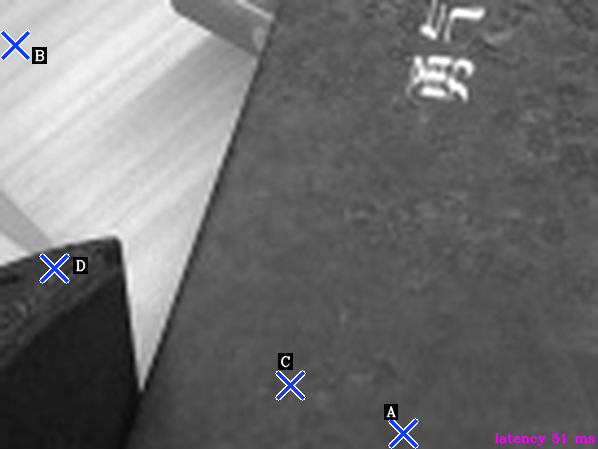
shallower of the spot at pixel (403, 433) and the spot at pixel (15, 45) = The spot at pixel (403, 433).
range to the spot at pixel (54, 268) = 8 centimetres.
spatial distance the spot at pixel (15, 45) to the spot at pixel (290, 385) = 12 centimetres.
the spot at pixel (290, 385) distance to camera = 9 centimetres.
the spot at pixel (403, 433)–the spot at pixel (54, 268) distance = 3 centimetres.
